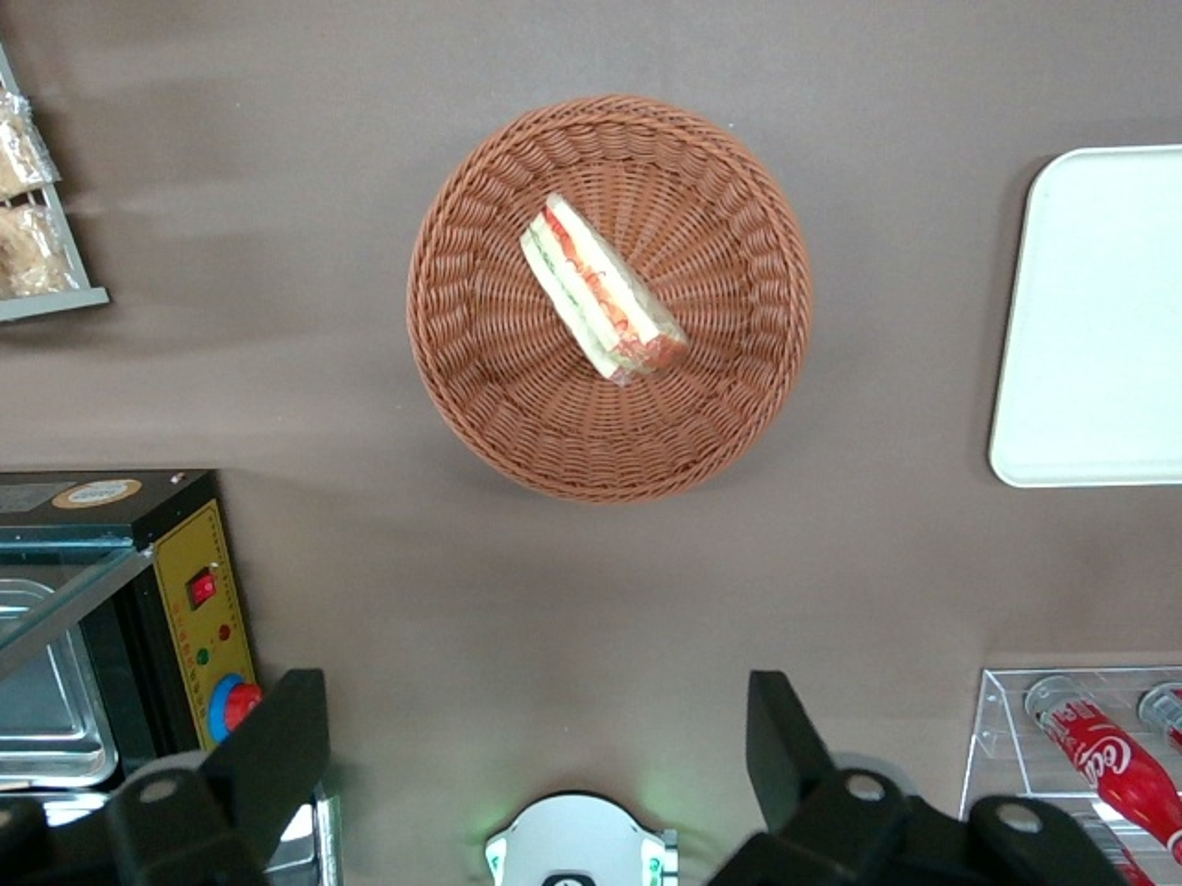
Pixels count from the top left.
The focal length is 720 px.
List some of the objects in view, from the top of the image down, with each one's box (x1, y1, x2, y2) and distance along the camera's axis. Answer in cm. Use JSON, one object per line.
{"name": "gray rack", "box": [0, 46, 109, 321], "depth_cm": 55.3}
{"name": "wicker basket", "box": [408, 96, 811, 502], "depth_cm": 53.7}
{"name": "white tray", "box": [990, 146, 1182, 487], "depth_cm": 58.3}
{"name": "wrapped sandwich", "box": [521, 194, 689, 384], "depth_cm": 46.0}
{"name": "black toaster oven", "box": [0, 471, 260, 790], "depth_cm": 52.2}
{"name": "red soda bottle", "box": [1025, 676, 1182, 862], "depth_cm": 57.7}

